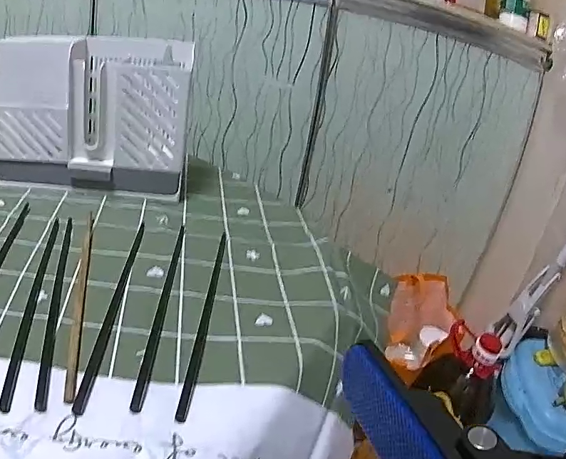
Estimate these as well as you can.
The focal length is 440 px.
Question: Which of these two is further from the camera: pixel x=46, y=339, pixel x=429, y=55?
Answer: Pixel x=429, y=55.

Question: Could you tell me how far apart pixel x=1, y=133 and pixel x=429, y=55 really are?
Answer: 698 mm.

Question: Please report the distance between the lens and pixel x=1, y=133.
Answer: 426 mm.

